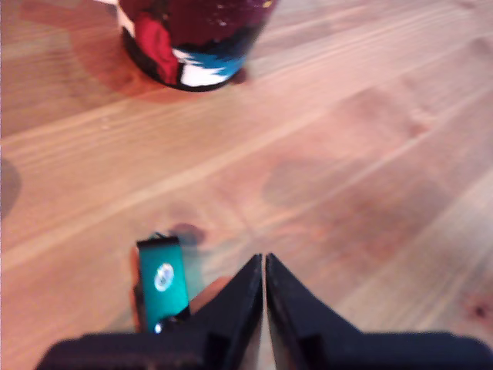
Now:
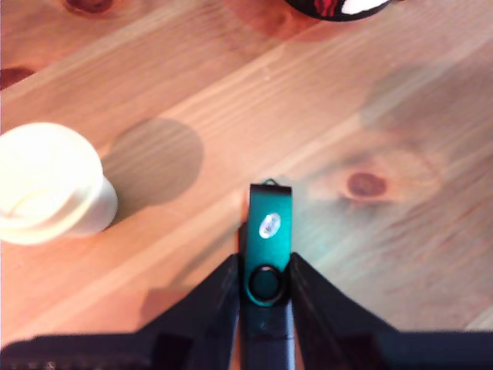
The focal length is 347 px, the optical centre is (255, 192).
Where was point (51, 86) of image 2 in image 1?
out of view
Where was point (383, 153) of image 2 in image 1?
[206, 207]
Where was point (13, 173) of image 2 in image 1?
out of view
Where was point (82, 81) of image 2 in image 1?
out of view
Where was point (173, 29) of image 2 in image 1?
[14, 68]
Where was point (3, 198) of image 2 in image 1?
out of view
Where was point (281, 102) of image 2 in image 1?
[115, 151]
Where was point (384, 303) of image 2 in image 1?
hidden
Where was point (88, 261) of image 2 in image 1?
out of view
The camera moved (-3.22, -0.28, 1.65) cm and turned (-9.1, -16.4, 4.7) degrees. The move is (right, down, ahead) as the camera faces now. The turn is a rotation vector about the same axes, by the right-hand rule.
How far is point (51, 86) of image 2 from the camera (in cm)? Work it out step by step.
In image 1: out of view, so can't triangulate
Depth by eye ≈ 15.9 cm
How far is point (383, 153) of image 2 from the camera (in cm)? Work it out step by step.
In image 1: (206, 207)
Lens distortion: small
Corrected for the turn = (206, 207) rotated by (9.1, 16.4, -4.7) degrees = (305, 151)
Shift in x = 305 - 383 = -78 px
Pixels from centre = 305 - 255 = 50 px
Depth = (focal length · move right - pixels from centre · move ahead) / shift = (347 · (-3.22) - 50 · 1.65) / (-78) = (-1117.34 - 82.5) / (-78) = -1199.84 / (-78) = 15.4 cm
